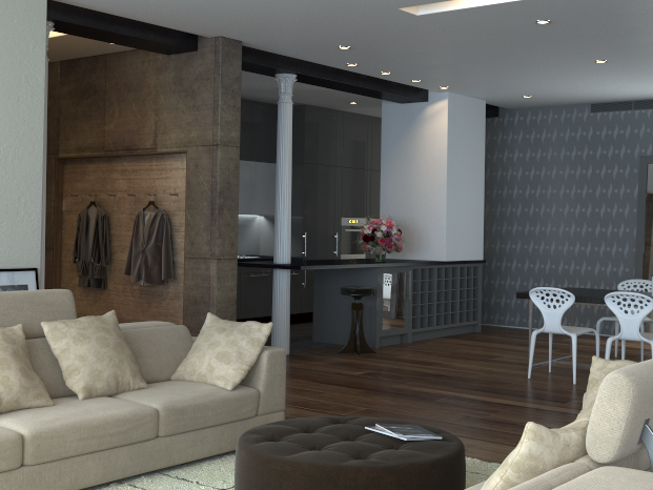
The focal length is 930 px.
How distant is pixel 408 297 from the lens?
35.3 ft

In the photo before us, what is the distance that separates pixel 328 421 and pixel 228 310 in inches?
150

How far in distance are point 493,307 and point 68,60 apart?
659cm

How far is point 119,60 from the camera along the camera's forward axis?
9.08 meters

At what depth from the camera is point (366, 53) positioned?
29.1ft

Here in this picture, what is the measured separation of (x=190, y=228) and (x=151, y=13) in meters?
2.02

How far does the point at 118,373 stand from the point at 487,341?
6.72 meters

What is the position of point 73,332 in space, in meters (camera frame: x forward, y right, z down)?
(5.08, -1.37, 0.47)

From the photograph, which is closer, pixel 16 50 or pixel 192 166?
pixel 16 50

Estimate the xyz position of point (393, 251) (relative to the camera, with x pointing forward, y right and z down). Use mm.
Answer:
(10838, 783, 78)

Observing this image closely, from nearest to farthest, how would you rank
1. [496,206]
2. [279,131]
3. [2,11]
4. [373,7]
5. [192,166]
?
[2,11]
[373,7]
[192,166]
[279,131]
[496,206]

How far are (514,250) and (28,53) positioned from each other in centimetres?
775

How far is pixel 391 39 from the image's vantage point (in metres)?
8.19

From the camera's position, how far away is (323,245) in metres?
13.0

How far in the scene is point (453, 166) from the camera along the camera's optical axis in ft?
37.3

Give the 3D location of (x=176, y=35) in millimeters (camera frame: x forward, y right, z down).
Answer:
(8190, -1326, -1850)

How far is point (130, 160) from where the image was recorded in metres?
9.13

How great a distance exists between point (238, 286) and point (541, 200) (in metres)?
4.20

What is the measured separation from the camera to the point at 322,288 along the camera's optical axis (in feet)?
35.3

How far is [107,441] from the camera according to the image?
15.2ft

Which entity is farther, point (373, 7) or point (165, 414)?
point (373, 7)

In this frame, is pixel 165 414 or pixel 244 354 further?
pixel 244 354

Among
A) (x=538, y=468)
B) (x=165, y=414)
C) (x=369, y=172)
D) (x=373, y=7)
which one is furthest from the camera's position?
(x=369, y=172)
